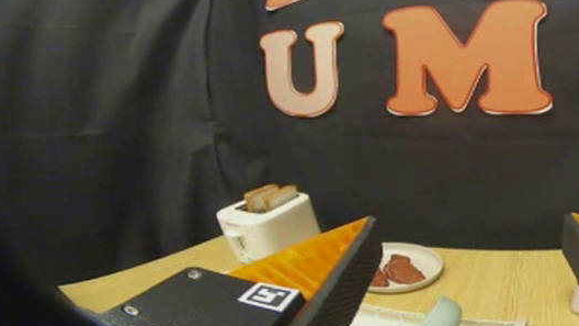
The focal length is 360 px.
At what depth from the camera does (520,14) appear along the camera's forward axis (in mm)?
563

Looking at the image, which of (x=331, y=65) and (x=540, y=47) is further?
(x=331, y=65)

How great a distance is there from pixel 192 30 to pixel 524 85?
1102 millimetres

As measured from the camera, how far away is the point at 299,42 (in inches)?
38.28

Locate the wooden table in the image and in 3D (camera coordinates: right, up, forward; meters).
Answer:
[504,287], at (0.344, -0.274, 0.526)

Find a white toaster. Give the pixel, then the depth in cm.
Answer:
[269, 224], 69.7 cm

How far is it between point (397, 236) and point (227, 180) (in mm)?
593

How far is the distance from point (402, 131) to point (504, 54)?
0.314 m

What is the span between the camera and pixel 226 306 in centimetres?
9.2

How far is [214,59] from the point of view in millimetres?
1200

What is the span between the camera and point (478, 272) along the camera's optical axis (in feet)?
1.955

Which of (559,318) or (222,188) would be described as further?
(222,188)

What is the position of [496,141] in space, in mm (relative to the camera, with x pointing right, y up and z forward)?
(430, 45, 664)

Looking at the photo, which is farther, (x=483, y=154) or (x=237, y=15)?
(x=237, y=15)

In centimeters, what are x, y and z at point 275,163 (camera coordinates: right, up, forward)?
(-4.3, -0.1, 111.7)

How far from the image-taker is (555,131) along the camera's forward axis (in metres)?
0.573

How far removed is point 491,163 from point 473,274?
286mm

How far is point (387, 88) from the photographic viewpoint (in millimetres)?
813

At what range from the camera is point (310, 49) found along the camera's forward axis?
95.0 centimetres
